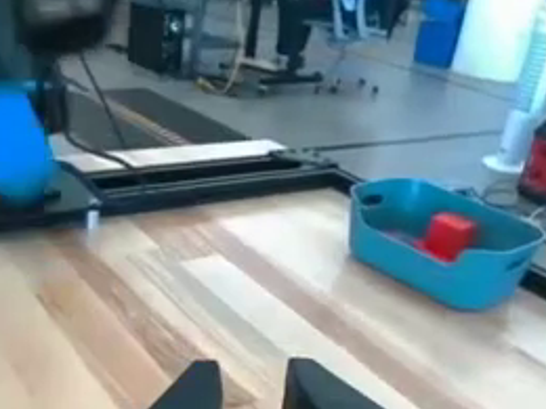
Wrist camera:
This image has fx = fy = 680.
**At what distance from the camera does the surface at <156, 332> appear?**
47.3 centimeters

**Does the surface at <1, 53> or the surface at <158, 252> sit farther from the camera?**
the surface at <158, 252>

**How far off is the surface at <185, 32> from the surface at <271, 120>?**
108.4 centimeters

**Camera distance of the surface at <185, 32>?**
462.8 centimeters

